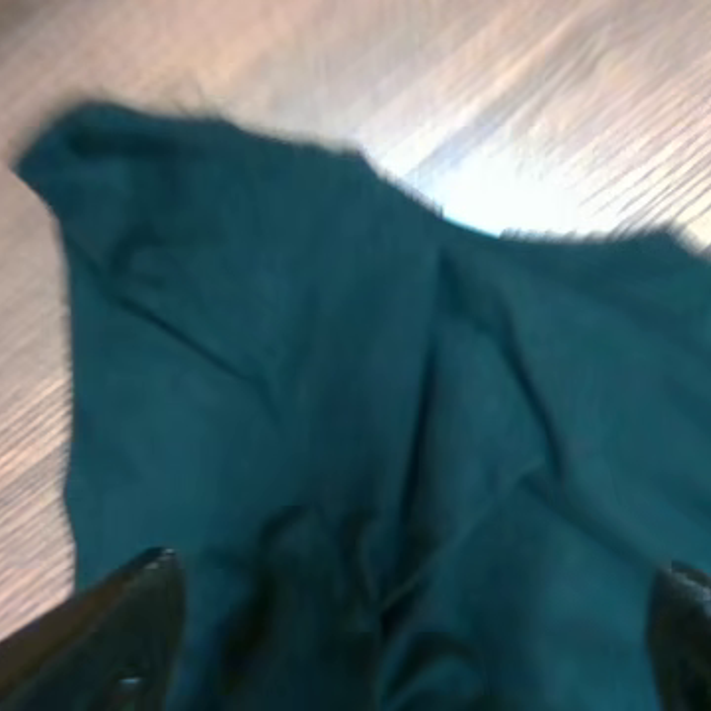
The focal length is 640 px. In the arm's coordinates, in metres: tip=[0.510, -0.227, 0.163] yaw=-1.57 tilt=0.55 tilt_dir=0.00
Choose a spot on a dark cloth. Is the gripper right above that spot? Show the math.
Dark cloth: pixel (429, 421)
Where the gripper would land: (418, 480)
Error right in the image ≈ 0.004 m
Error up in the image ≈ 0.024 m
Image right, in the arm's axes = (cos(yaw), sin(yaw)) = (cos(-1.57), sin(-1.57)) = (0.001, -1.000)
Image up, in the arm's axes = (-sin(yaw), cos(yaw)) = (1.000, 0.001)
Move = error right × image right + error up × image up = 0.004 × (0.001, -1.000) + 0.024 × (1.000, 0.001) = (0.024, -0.004) m
Target = tip + move = (0.510, -0.227) + (0.024, -0.004) = (0.534, -0.231) m
Length of the move = √(0.024² + (-0.004)²) = 0.024 m
Lined up (within 0.02 m)? 0.024 ≥ 0.02, so no
